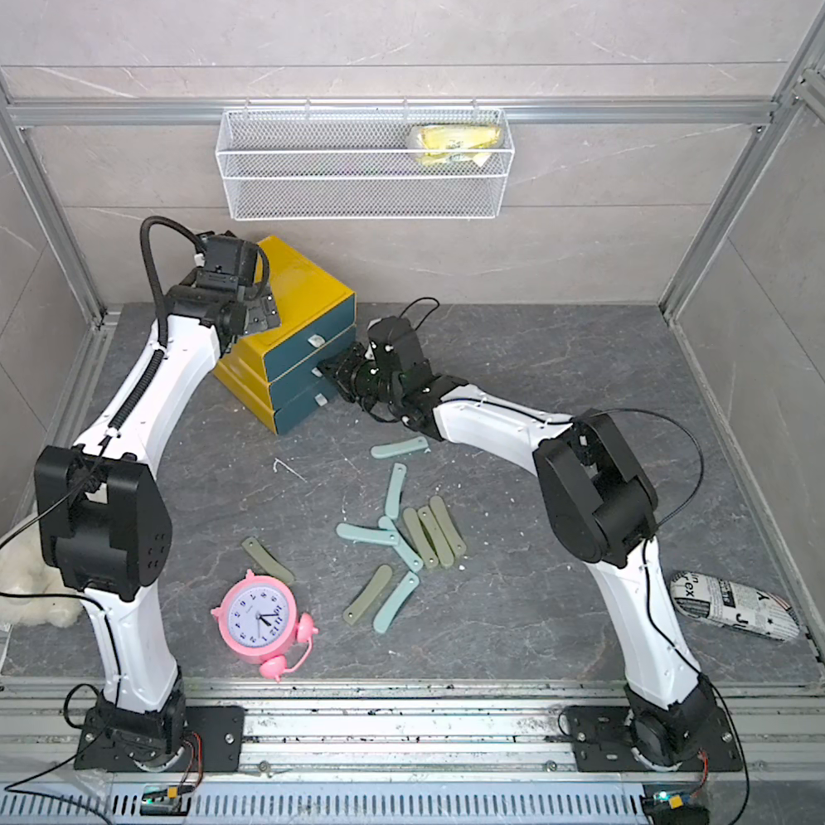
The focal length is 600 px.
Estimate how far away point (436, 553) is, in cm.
89.9
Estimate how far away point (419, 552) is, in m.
0.90
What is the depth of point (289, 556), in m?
0.90
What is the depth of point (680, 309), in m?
1.25
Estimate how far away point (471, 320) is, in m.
1.22
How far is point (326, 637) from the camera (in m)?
0.83
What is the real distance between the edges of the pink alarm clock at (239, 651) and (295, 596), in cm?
9.9
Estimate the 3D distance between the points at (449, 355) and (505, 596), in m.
0.46
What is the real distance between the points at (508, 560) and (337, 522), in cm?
26.1
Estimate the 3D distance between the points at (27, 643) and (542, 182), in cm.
106.6
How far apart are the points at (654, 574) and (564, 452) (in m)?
0.17
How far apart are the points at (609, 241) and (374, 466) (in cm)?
62.5
